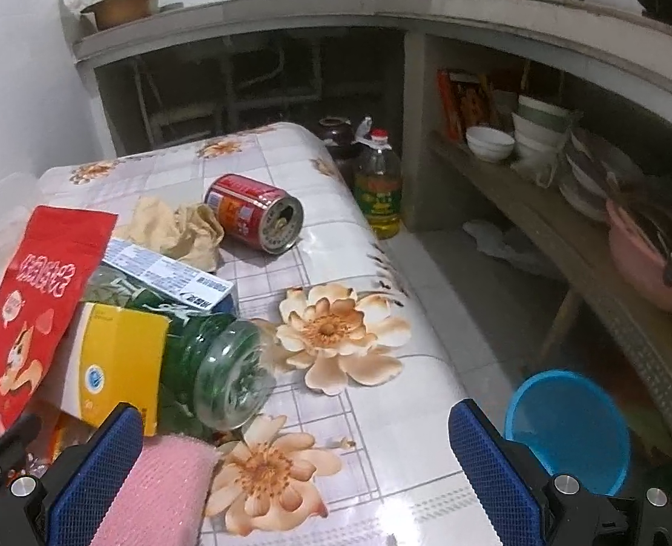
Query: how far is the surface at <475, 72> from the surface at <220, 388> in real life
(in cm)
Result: 107.4 cm
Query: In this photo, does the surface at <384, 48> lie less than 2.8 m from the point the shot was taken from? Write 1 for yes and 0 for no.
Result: 1
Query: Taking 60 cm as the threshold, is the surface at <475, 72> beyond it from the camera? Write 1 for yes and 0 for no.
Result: 1
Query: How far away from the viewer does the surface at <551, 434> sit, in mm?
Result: 609 mm
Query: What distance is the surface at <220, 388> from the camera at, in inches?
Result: 8.4 in
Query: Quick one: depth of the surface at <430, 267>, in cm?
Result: 111.0 cm
